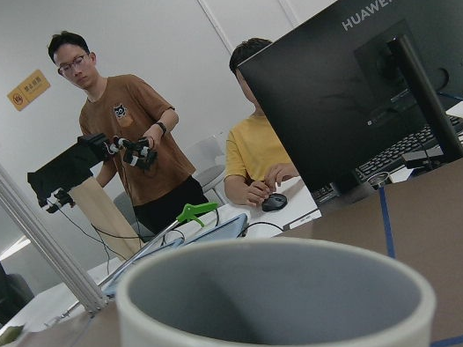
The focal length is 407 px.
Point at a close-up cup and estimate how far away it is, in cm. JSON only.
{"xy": [272, 322], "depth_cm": 15.4}
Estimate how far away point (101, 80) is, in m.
2.17
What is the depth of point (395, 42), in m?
0.74
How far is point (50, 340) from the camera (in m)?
1.14
